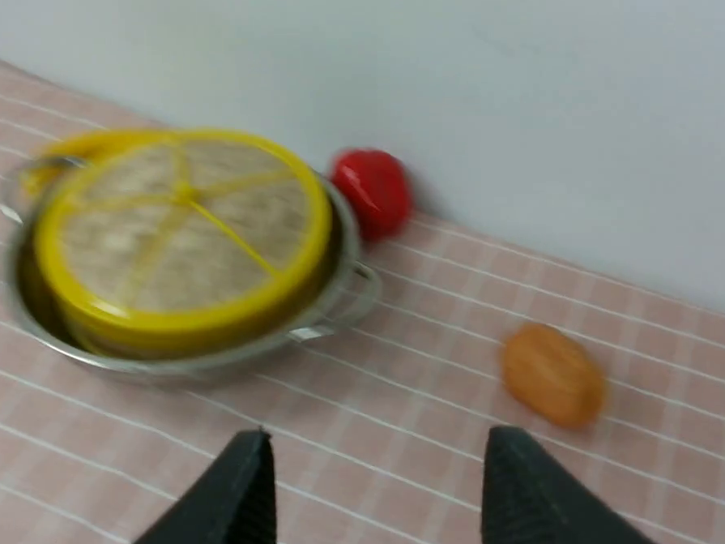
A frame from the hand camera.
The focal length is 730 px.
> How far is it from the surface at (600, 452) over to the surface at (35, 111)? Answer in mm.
Around 697 mm
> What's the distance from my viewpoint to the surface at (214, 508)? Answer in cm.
Around 8.9 cm
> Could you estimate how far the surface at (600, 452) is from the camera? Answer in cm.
Around 56.6 cm
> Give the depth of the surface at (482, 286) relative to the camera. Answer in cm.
Around 68.5 cm
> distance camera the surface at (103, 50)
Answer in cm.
Around 82.2 cm
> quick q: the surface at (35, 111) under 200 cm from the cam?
Yes
